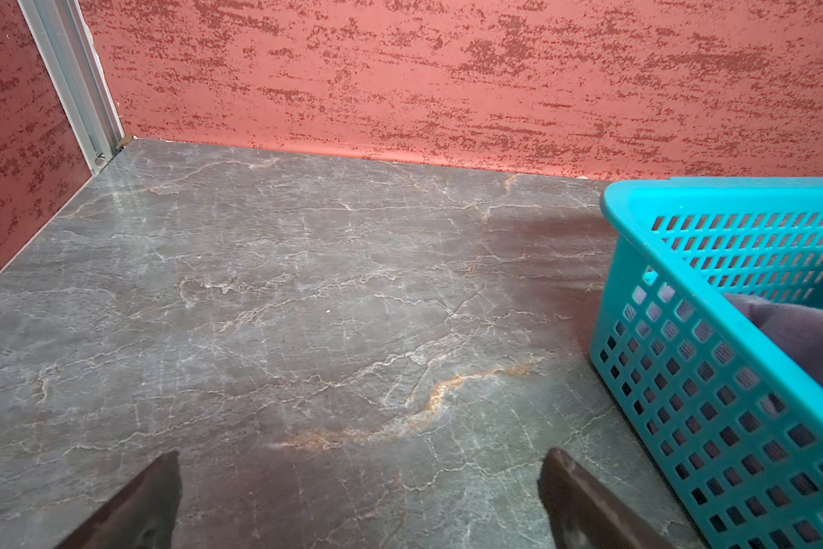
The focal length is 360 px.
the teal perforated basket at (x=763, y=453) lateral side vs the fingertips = right
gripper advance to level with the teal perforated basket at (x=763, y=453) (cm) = 3.1
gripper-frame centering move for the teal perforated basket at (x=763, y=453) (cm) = right: 15.6 and down: 3.6
